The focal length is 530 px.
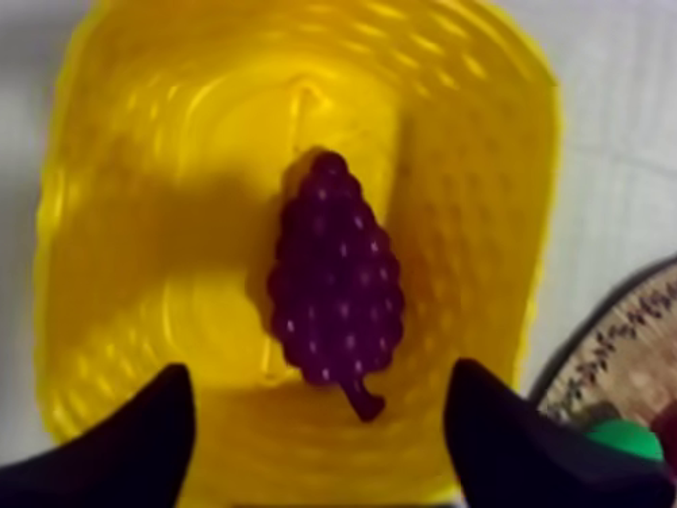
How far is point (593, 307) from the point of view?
0.317 metres

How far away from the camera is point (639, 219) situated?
1.025 ft

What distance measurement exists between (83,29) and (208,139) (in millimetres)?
121

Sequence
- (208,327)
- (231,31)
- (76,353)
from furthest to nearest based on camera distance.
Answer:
(208,327) > (231,31) > (76,353)

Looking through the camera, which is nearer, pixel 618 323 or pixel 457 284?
pixel 457 284

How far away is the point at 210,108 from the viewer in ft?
0.902

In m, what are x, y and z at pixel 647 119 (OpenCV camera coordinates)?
(0.213, -0.092, 0.304)

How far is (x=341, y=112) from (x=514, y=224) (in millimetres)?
124

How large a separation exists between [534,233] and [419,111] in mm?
112

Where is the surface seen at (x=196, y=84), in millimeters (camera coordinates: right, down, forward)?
(-76, -92, 266)

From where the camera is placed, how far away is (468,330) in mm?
231

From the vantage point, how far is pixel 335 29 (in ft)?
0.782

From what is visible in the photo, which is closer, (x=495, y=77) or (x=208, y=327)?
(x=495, y=77)

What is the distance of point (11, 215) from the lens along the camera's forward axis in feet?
0.899

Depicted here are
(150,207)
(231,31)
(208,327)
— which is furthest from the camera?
(208,327)

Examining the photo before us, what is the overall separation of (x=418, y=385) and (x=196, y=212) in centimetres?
15.1

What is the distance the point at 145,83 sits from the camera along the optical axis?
224 mm

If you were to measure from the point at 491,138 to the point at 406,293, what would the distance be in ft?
0.343

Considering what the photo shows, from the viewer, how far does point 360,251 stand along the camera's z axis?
253 mm

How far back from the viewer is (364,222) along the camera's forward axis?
259mm

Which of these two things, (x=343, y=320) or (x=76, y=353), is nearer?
(x=76, y=353)

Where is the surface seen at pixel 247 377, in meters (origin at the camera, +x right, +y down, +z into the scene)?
(-0.052, 0.072, 0.296)

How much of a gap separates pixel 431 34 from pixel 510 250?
0.100m
